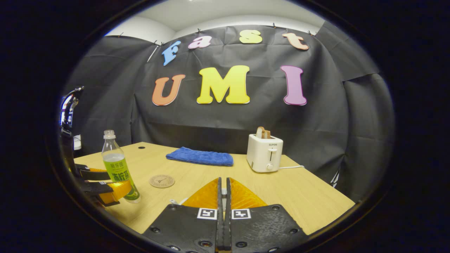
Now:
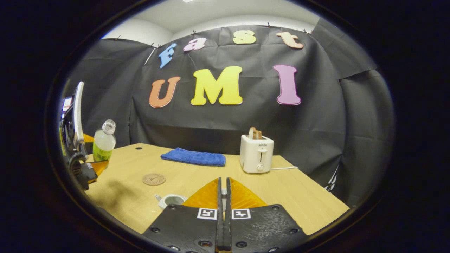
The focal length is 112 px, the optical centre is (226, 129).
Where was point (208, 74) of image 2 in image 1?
[215, 72]
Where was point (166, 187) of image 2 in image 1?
[176, 189]
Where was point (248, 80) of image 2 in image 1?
[255, 80]
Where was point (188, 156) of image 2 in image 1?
[195, 156]
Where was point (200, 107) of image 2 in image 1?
[206, 106]
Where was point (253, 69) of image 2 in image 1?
[260, 69]
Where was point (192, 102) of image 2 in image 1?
[198, 101]
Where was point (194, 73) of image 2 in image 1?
[200, 72]
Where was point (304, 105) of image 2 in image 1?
[309, 105]
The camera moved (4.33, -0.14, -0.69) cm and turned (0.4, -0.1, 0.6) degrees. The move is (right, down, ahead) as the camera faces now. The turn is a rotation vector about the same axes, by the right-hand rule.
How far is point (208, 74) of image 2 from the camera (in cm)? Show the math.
Same point in image 1: (215, 72)
Lens distortion: too large to triangulate
Estimated depth: about 70.2 cm
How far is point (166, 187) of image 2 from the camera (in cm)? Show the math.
Same point in image 1: (176, 189)
Lens distortion: too large to triangulate
Estimated depth: about 27.9 cm
